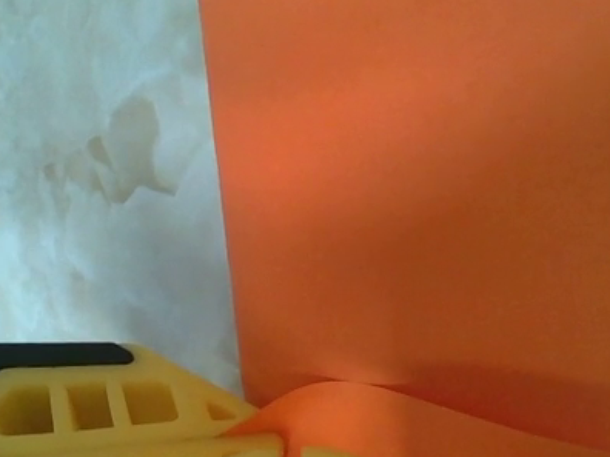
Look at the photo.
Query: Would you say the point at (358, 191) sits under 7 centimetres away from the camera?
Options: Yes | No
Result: No
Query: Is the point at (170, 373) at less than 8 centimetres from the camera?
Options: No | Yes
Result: No
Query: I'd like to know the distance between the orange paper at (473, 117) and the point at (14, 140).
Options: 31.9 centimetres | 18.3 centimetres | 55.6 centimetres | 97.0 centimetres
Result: 18.3 centimetres
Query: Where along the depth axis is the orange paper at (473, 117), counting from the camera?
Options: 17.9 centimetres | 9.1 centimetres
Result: 9.1 centimetres
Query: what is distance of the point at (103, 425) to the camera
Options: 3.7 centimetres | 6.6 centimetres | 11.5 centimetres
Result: 11.5 centimetres
